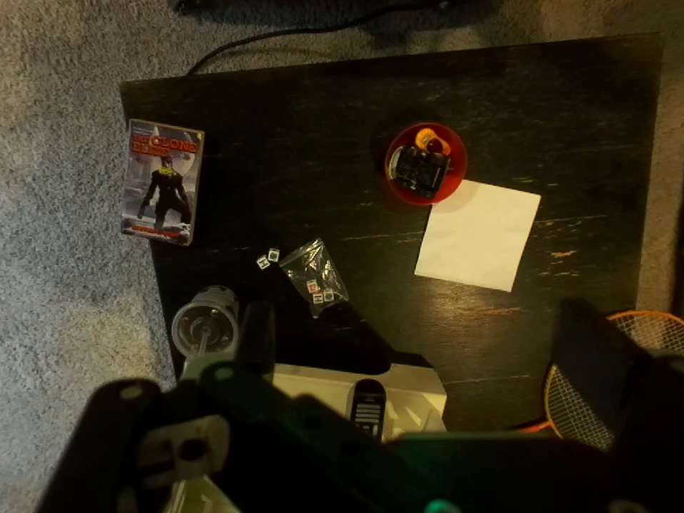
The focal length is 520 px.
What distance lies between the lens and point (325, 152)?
31.58 inches

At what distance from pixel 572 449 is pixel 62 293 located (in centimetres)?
138.6

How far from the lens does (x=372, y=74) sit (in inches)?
30.33

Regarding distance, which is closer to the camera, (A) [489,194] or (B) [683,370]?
(B) [683,370]

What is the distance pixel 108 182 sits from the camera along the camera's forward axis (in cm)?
119.9

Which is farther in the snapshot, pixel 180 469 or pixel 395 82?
pixel 395 82

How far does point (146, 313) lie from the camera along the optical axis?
4.251ft

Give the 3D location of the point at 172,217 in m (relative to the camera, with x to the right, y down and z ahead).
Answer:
(-0.258, -0.059, 0.785)

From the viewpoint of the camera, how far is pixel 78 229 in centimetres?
122.6

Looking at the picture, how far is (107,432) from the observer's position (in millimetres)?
94

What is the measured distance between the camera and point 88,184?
3.926 feet

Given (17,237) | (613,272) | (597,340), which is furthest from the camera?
(17,237)

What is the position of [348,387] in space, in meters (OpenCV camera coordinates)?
(0.009, 0.189, 0.753)

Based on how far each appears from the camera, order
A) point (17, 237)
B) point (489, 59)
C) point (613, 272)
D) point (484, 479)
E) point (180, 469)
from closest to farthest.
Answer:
point (484, 479) → point (180, 469) → point (489, 59) → point (613, 272) → point (17, 237)

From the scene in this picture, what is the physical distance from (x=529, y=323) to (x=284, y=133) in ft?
1.69

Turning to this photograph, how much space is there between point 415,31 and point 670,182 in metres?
0.70

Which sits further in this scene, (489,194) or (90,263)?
(90,263)

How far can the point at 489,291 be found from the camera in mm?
879

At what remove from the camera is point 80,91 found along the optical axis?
1143 mm

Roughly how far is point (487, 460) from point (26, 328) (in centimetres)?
146.4

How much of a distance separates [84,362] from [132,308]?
0.675ft

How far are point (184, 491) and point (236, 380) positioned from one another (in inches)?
32.97

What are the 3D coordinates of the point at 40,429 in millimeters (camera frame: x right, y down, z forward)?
(-818, 469, 1374)
